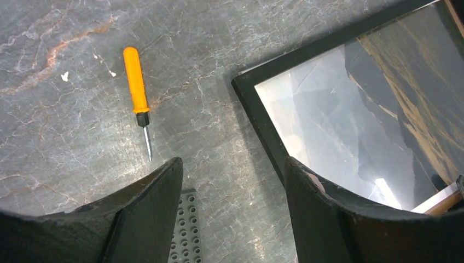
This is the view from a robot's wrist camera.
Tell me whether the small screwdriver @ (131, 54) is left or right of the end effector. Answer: left
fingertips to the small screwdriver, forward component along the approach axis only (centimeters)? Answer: 15.3 cm
